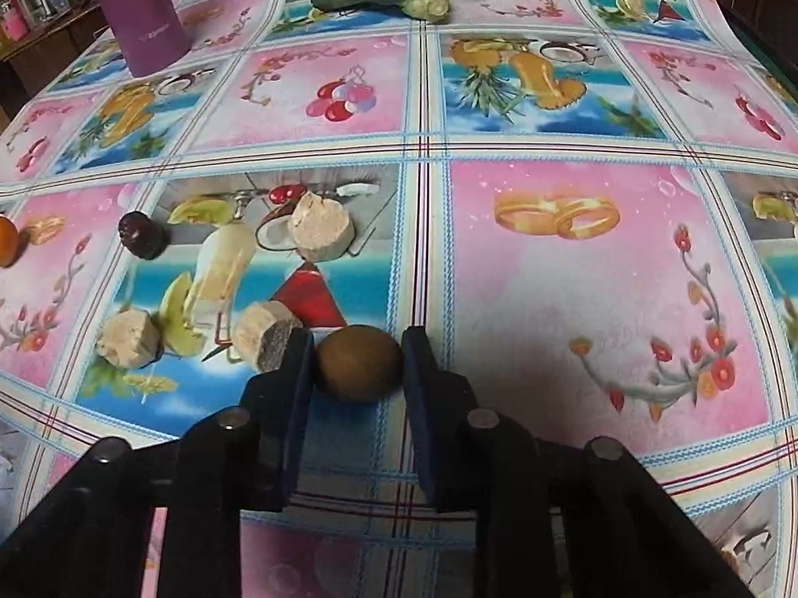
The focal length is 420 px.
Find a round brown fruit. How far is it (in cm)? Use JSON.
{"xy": [357, 357], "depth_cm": 11.1}
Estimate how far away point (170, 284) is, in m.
0.162
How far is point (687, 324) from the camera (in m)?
0.110
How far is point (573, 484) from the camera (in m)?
0.062
